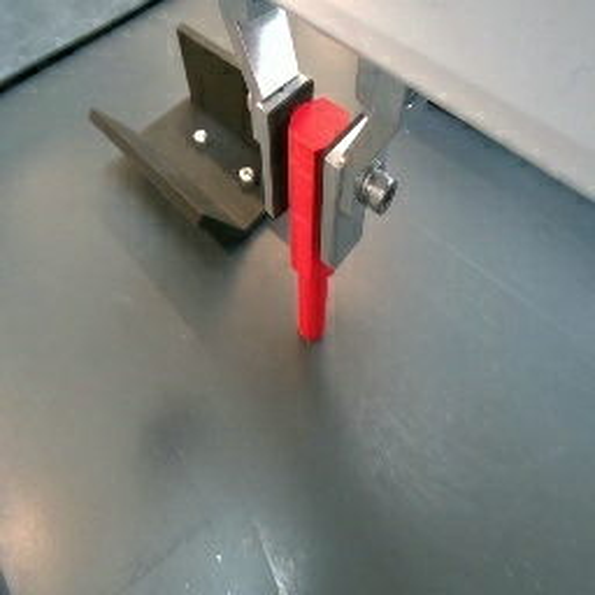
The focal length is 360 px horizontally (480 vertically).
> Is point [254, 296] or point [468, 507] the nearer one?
point [468, 507]
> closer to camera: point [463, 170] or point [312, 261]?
point [312, 261]
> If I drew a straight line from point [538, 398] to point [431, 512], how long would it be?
74 millimetres
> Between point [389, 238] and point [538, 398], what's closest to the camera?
point [538, 398]
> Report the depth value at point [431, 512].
160 millimetres
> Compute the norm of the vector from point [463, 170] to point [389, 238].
76 millimetres
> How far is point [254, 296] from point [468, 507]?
136 millimetres
